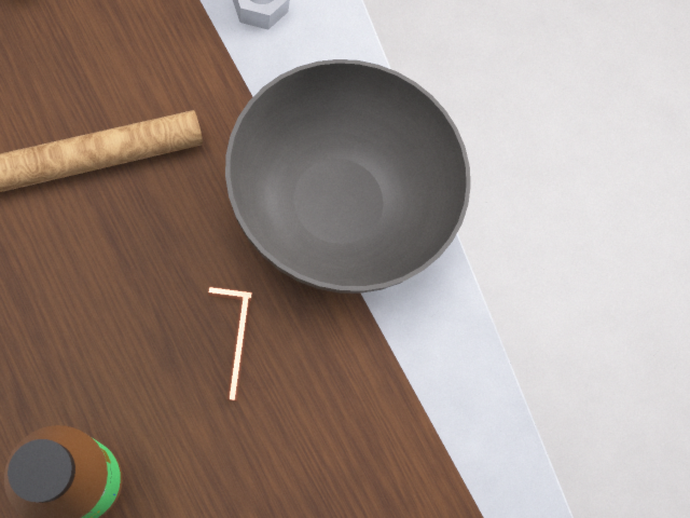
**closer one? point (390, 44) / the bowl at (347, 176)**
The bowl at (347, 176).

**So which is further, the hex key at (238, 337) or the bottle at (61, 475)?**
The hex key.

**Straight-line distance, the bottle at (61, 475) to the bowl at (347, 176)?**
30.2 cm.

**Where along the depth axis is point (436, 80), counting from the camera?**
143.6 cm.

